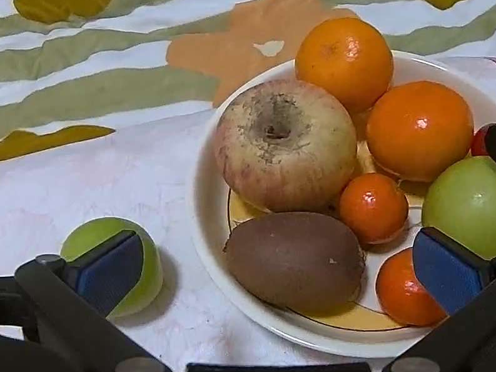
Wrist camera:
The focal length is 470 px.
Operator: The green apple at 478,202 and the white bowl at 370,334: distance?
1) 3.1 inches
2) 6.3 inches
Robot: 1) 3.1 inches
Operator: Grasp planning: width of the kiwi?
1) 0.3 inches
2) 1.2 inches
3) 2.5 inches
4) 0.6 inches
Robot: 3) 2.5 inches
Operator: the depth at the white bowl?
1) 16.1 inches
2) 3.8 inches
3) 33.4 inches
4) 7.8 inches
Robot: 4) 7.8 inches
